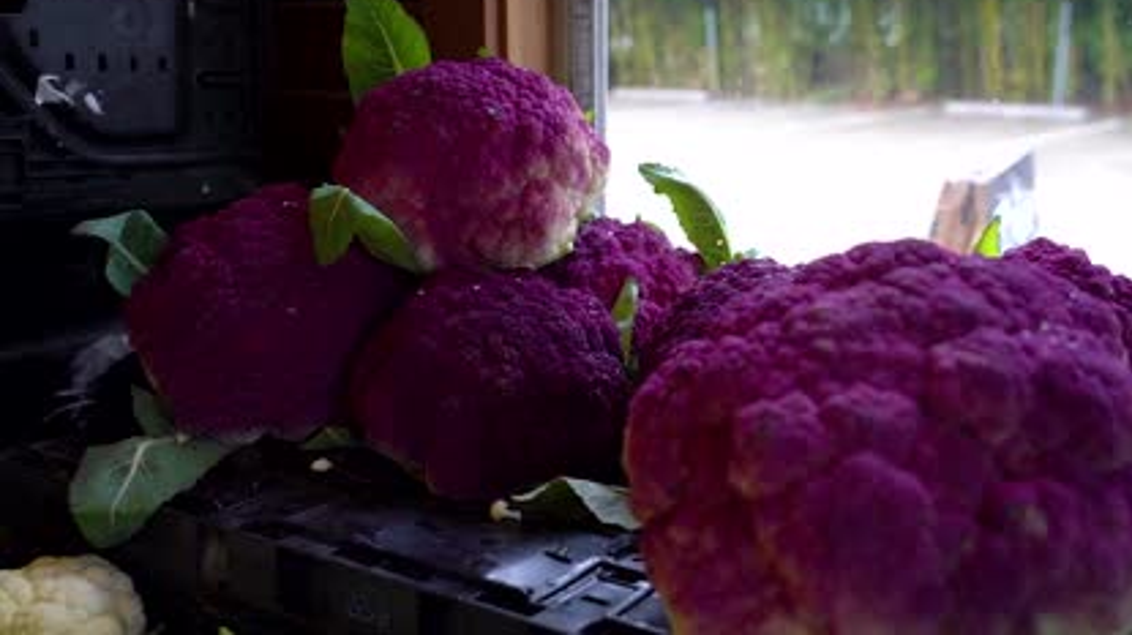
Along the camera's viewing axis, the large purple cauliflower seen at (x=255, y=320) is 1.2 meters out.
